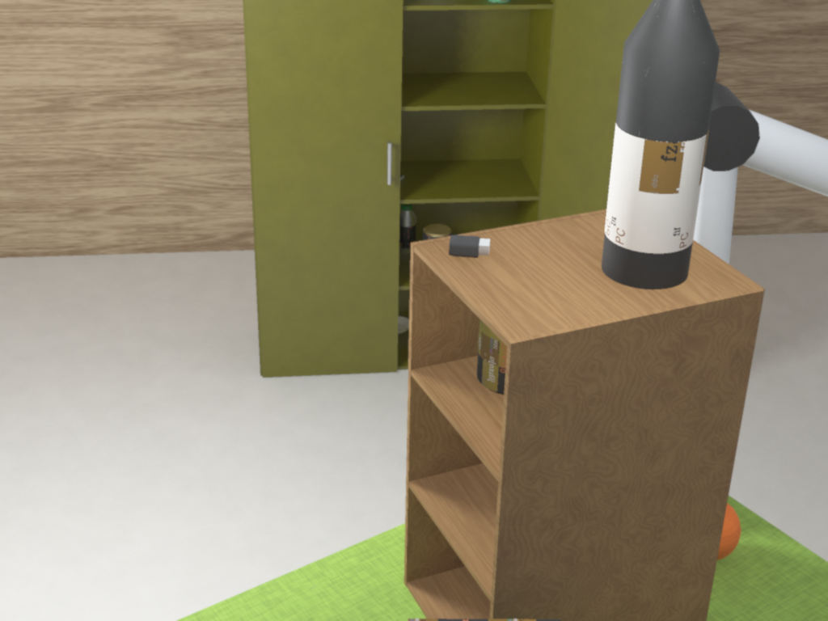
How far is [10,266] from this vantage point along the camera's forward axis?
3.76 meters

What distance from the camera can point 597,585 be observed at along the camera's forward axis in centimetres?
132.6

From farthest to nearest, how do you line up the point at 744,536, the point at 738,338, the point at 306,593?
the point at 744,536, the point at 306,593, the point at 738,338

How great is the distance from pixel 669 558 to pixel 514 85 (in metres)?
1.92

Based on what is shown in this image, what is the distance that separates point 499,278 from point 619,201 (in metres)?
0.14

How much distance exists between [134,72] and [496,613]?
2.67 meters

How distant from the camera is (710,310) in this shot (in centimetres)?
120.8

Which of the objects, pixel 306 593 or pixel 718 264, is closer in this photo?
pixel 718 264

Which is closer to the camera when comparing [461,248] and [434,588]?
[461,248]

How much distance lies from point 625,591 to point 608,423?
0.778 ft

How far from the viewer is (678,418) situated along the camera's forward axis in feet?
4.13

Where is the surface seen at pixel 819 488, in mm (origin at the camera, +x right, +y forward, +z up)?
(937, 2855, -412)

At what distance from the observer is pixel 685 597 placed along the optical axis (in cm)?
139.8

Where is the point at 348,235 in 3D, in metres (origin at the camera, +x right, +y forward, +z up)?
(-0.163, 3.057, 0.185)

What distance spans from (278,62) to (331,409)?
86.8 centimetres

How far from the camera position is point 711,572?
4.582 feet

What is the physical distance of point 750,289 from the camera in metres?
1.23

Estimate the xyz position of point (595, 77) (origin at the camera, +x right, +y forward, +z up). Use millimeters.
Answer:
(416, 2832, 535)

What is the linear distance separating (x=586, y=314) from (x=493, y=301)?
9.1 cm

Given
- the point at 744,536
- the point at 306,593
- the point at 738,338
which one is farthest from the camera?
the point at 744,536

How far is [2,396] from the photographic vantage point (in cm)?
312.8

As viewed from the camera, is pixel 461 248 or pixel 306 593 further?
pixel 306 593

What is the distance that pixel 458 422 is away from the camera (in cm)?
128.5
